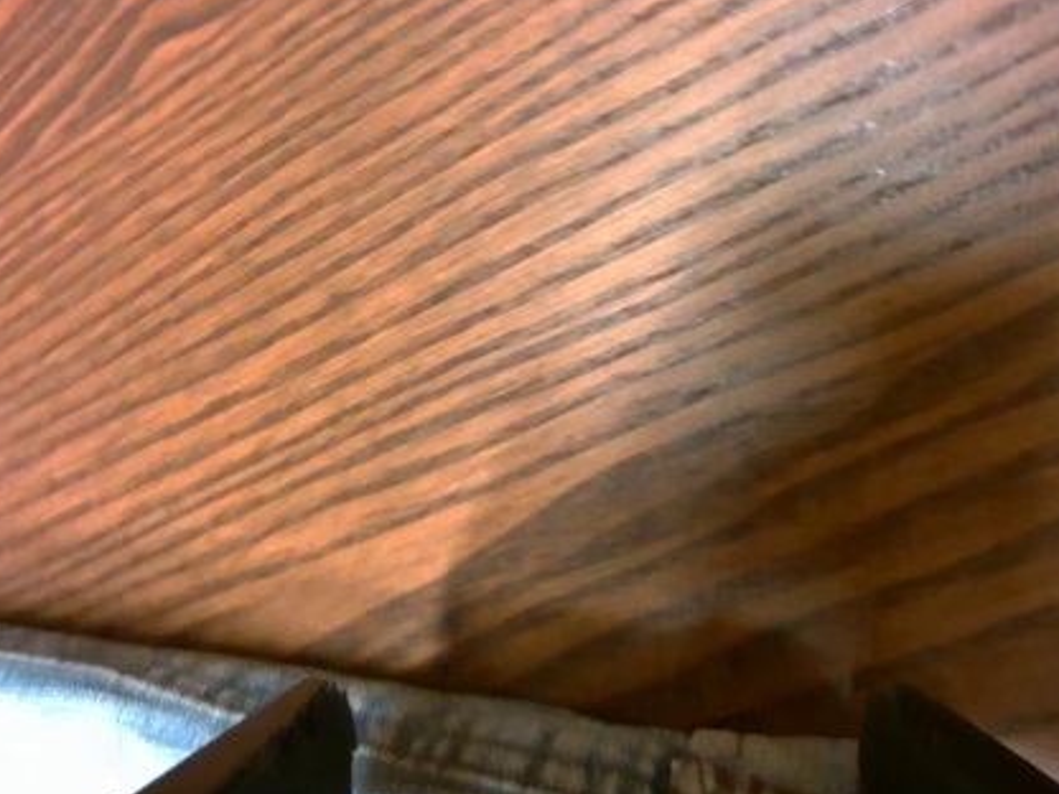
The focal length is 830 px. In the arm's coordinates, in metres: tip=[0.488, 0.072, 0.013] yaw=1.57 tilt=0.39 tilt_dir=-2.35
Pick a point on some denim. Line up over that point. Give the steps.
Denim: at (518, 792)
Where the gripper would land: (641, 658)
Error right in the picture ≈ -0.015 m
Error up in the picture ≈ -0.017 m
Picture right, in the arm's axes = (cos(yaw), sin(yaw)) = (cos(1.57), sin(1.57)) = (0.001, 1.000)
Picture up, in the arm's axes = (-sin(yaw), cos(yaw)) = (-1.000, 0.001)
Move = error right · picture right + error up · picture up = -0.015 · (0.001, 1.000) + (-0.017) · (-1.000, 0.001) = (0.017, -0.015) m
New position = tip + move = (0.488, 0.072) + (0.017, -0.015) = (0.505, 0.057) m
Length of the move = √(0.017² + (-0.015)²) = 0.023 m
Already lined up (within 0.02 m)? 0.023 ≥ 0.02, so no
